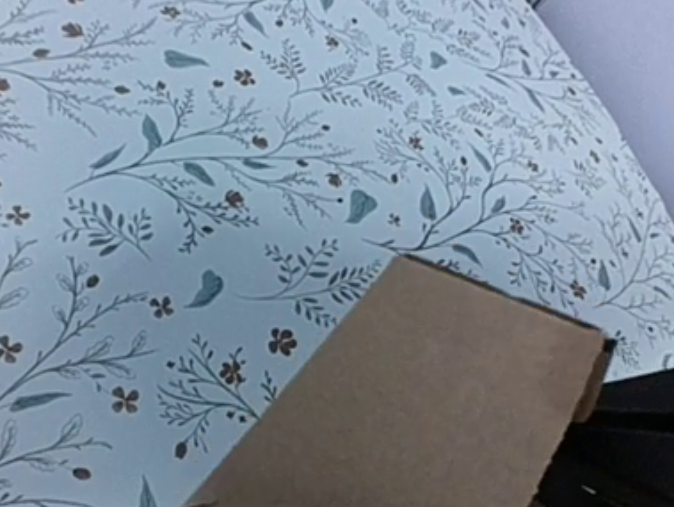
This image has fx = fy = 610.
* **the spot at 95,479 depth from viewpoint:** 25 centimetres
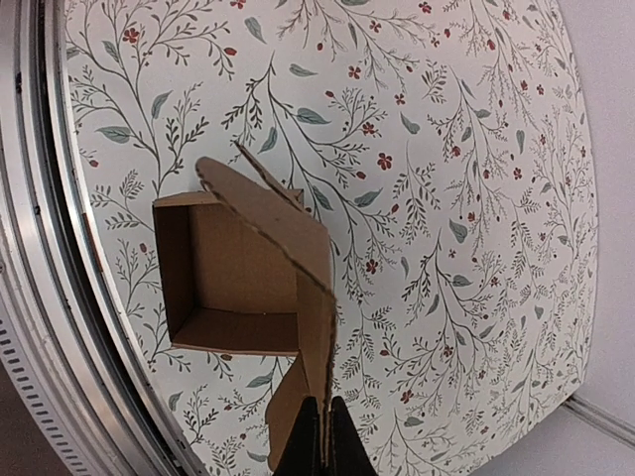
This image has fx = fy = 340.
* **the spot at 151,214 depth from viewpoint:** 27 centimetres
